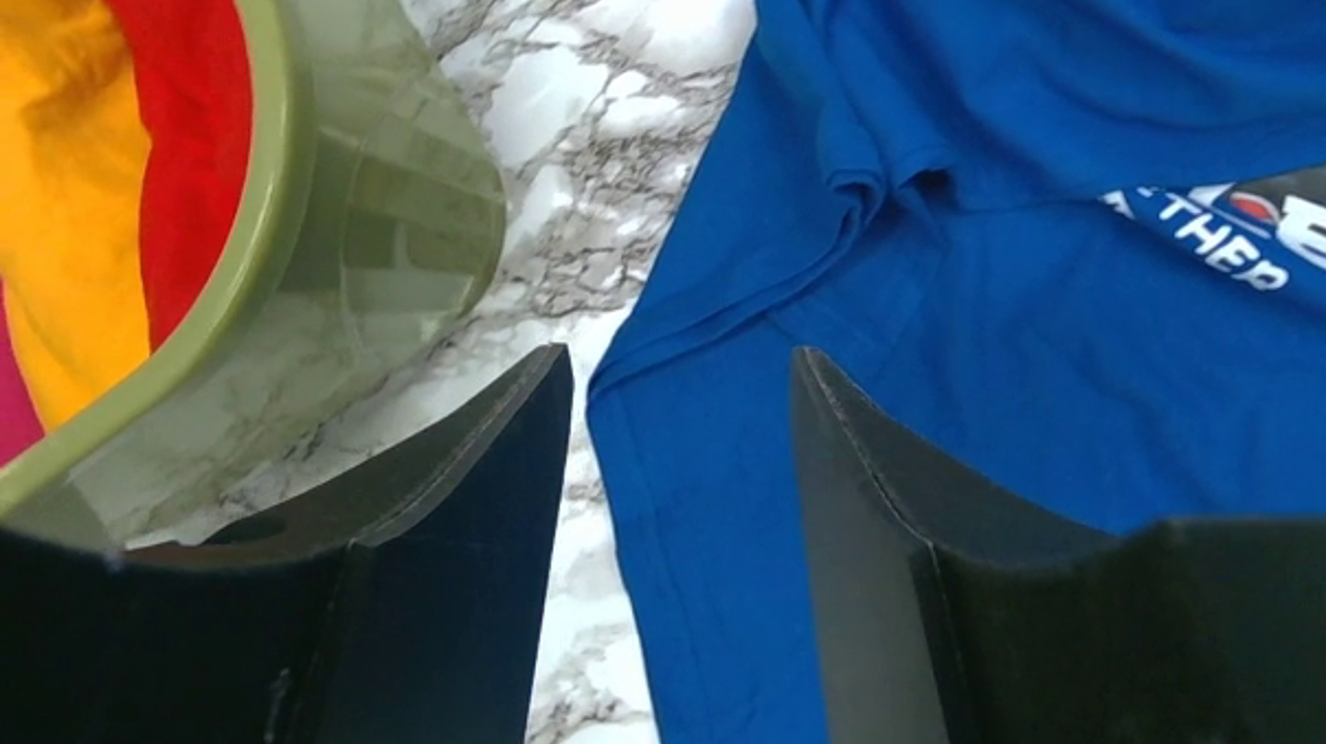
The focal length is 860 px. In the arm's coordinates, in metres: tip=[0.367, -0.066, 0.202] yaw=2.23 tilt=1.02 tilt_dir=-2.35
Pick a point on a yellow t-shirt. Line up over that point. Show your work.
Yellow t-shirt: pixel (55, 205)
Where the gripper would land: (793, 367)
Offset right in the picture ≈ -0.239 m
Offset up in the picture ≈ 0.055 m
Picture right, in the arm's axes = (cos(yaw), sin(yaw)) = (cos(2.23), sin(2.23)) = (-0.612, 0.790)
Picture up, in the arm's axes = (-sin(yaw), cos(yaw)) = (-0.790, -0.612)
Move = offset right * picture right + offset up * picture up = -0.239 * (-0.612, 0.790) + 0.055 * (-0.790, -0.612) = (0.103, -0.222) m
Goal = tip + move = (0.367, -0.066) + (0.103, -0.222) = (0.470, -0.288) m
Length of the move = sqrt(0.103^2 + (-0.222)^2) = 0.245 m
Lined up before moving (within 0.02 m)? 0.245 >= 0.02, so no
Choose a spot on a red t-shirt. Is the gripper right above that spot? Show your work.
Red t-shirt: pixel (156, 115)
Where the gripper would land: (793, 367)
Offset right in the picture ≈ -0.224 m
Offset up in the picture ≈ 0.091 m
Picture right, in the arm's axes = (cos(yaw), sin(yaw)) = (cos(2.23), sin(2.23)) = (-0.612, 0.790)
Picture up, in the arm's axes = (-sin(yaw), cos(yaw)) = (-0.790, -0.612)
Move = offset right * picture right + offset up * picture up = -0.224 * (-0.612, 0.790) + 0.091 * (-0.790, -0.612) = (0.065, -0.233) m
Goal = tip + move = (0.367, -0.066) + (0.065, -0.233) = (0.432, -0.299) m
Length of the move = sqrt(0.065^2 + (-0.233)^2) = 0.242 m
Lined up (within 0.02 m)? 0.242 >= 0.02, so no
